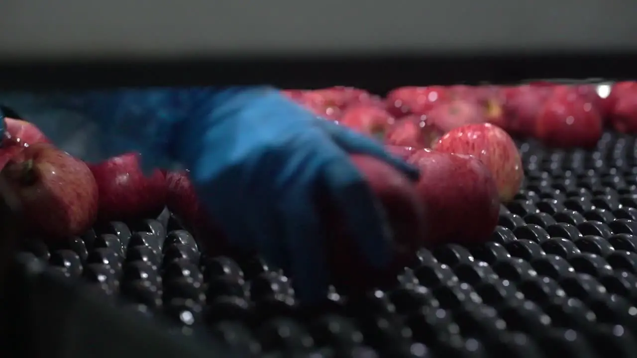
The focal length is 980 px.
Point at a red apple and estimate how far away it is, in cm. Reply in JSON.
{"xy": [397, 221], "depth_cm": 54.8}
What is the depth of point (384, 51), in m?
0.44
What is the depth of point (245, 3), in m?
0.43
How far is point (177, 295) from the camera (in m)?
0.55
